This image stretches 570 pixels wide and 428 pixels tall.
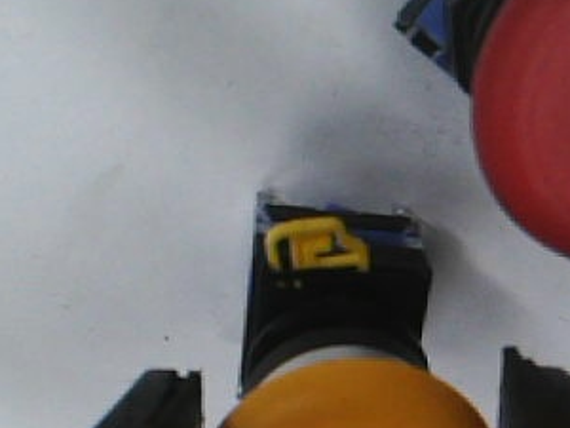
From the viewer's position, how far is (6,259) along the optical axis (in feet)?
0.608

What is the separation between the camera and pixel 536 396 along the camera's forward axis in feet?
0.365

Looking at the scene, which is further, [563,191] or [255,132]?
[255,132]

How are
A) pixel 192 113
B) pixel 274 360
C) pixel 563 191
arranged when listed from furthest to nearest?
pixel 192 113, pixel 274 360, pixel 563 191

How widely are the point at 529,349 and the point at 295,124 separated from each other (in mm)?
67

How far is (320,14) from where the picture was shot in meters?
0.168

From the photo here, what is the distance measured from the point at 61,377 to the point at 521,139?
0.415 feet

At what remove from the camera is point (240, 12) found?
16.8 cm

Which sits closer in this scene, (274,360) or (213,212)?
(274,360)

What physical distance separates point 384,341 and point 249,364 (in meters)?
0.023

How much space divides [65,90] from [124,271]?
3.7 cm

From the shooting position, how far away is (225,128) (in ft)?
0.575

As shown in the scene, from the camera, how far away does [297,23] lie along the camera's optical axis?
16.8 centimetres

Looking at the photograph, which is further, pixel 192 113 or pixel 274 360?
pixel 192 113

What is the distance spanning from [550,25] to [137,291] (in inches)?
4.52

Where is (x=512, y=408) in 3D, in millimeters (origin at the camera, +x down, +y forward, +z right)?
(26, 122, 30)

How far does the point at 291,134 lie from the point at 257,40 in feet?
0.060

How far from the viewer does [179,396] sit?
11.4 centimetres

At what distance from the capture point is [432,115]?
0.173 meters

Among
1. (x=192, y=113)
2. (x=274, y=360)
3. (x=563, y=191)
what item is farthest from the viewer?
(x=192, y=113)

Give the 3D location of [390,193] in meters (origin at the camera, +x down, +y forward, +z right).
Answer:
(-0.004, 0.178, 0.020)

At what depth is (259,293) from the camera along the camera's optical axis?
150 mm

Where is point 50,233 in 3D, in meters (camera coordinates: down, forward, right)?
(0.004, 0.183, -0.045)
